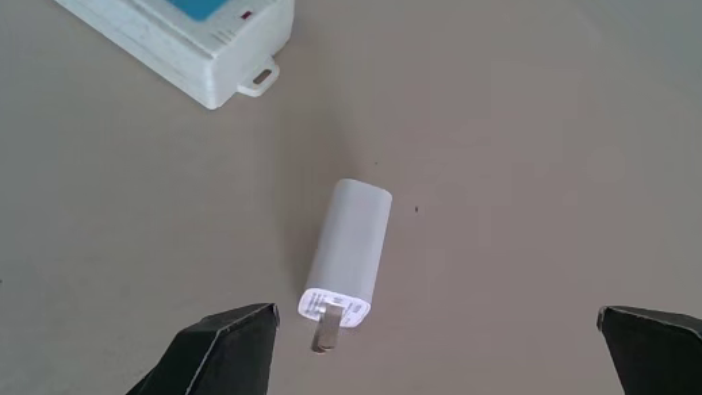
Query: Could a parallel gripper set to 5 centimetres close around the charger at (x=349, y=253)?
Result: yes
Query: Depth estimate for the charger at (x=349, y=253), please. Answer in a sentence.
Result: Relative to the camera, the charger at (x=349, y=253) sits at a depth of 0.195 metres.
